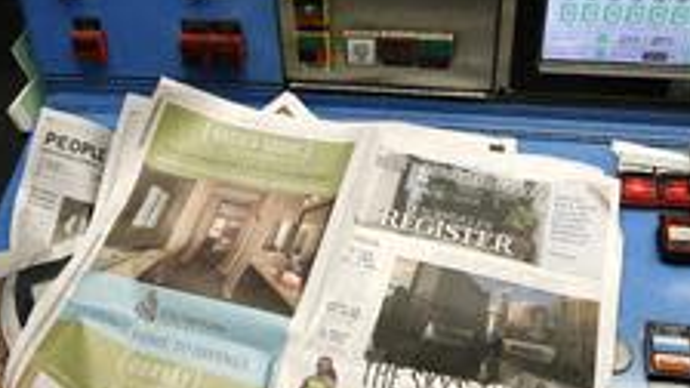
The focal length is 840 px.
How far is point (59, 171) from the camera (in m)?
0.93
